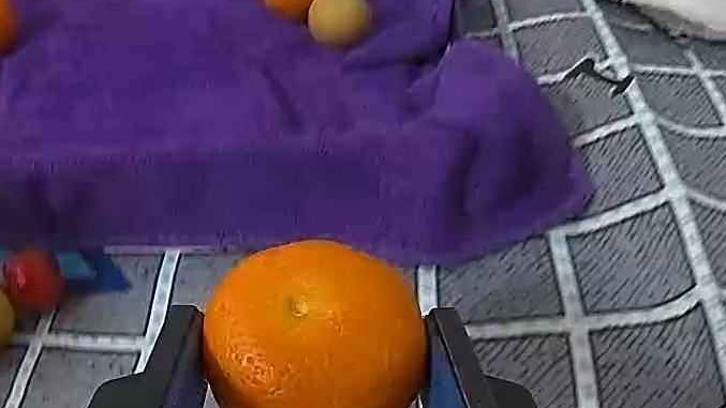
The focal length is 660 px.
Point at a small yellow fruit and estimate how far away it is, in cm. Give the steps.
Pixel: (339, 15)
Edge pixels: (309, 8), (370, 28)
Apparent size = √((370 - 309)² + (28 - 8)²) = 64 px
Physical size ≈ 2.8 cm
Distance from the camera = focal length · physical size / apparent size = 660 · 2.8 / 64 = 28.9 cm
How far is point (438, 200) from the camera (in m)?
0.19
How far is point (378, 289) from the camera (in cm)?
10.9
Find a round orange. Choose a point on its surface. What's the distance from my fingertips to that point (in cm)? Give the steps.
Where the fingertips would meet: at (320, 339), depth ≈ 12.9 cm
Round orange: at (314, 329), depth ≈ 10.1 cm
Forward = object depth - fingertip depth = 10.1 - 12.9 = -2.8 cm
Right of the fingertips ≈ -0.1 cm
Down from the fingertips ≈ -1.0 cm
Distance = √(forward² + right² + down²) = √((-2.8)² + (-0.1)² + (-1.0)²) = 3.0 cm
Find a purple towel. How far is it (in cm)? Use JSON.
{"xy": [153, 107], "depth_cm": 28.1}
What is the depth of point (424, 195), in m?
0.19
